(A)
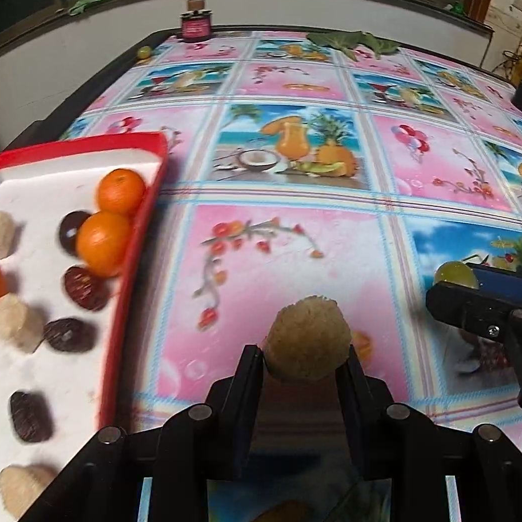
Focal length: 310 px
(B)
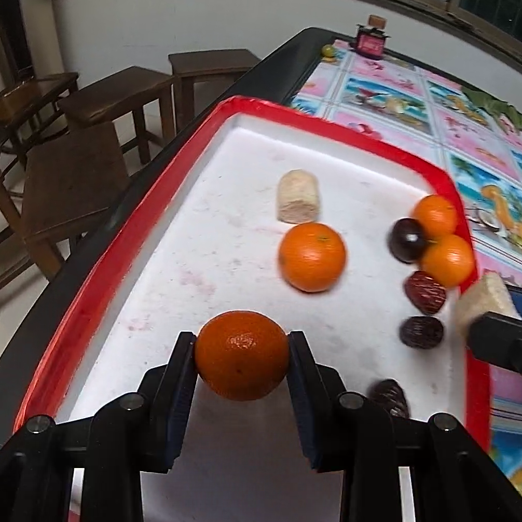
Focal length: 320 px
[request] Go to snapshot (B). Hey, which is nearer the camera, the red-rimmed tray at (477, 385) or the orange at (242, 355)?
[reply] orange
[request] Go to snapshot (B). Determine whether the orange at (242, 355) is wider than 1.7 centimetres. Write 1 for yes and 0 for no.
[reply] 1
